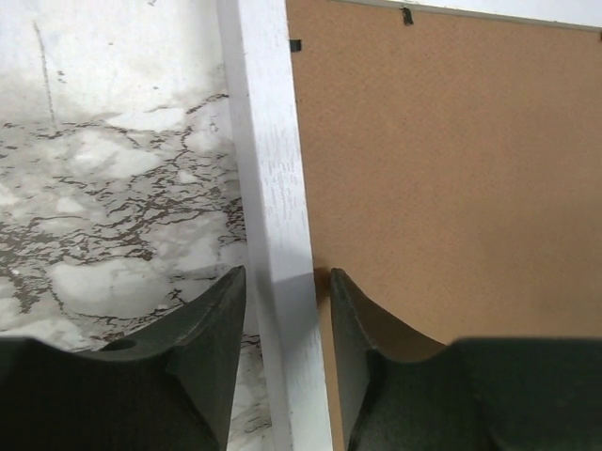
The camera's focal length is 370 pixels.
Say whether the surface at 94,270 is located less than 25 cm from the camera that shot this. Yep.
Tell me the distance between the camera and the surface at 140,117. Its depth is about 13.7 cm.
Is the surface at 583,124 at a shallower depth than the surface at 403,161? Nope.
Not the pixel distance, the real one: how far is the surface at 352,435 from the surface at 583,124? Approximately 23.6 cm.
Is the surface at 352,435 or is the surface at 585,139 the farther one from the camera? The surface at 585,139 is further away.
If I drew a straight line from the surface at 140,117 to the surface at 94,270, how long would it be? Around 5.9 cm.
Has the surface at 197,76 got more than 10 cm of space between it and the camera? Yep.
How long would a straight line from the surface at 585,139 to the surface at 403,161 be? Roughly 13.6 cm in a straight line.
